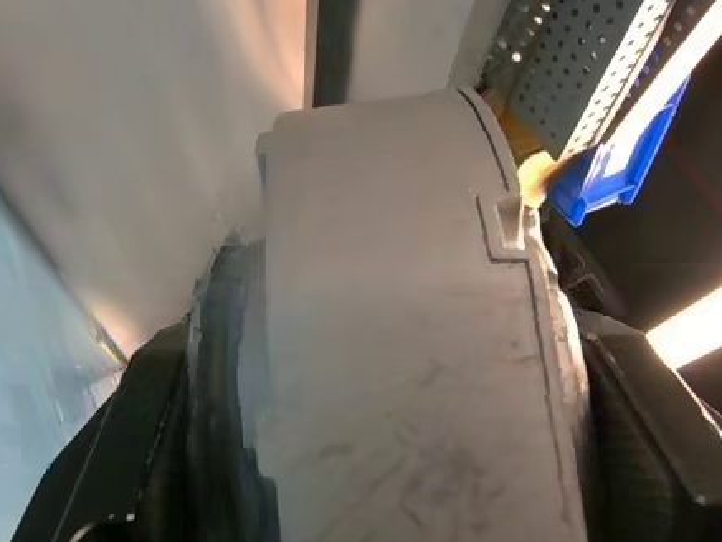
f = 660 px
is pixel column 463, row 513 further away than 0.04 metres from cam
Yes.
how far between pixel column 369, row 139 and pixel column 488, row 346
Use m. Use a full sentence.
Pixel column 369, row 139 and pixel column 488, row 346 are 0.032 metres apart.
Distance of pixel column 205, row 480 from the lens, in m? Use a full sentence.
In camera coordinates, pixel column 205, row 480 has a depth of 0.074 metres.
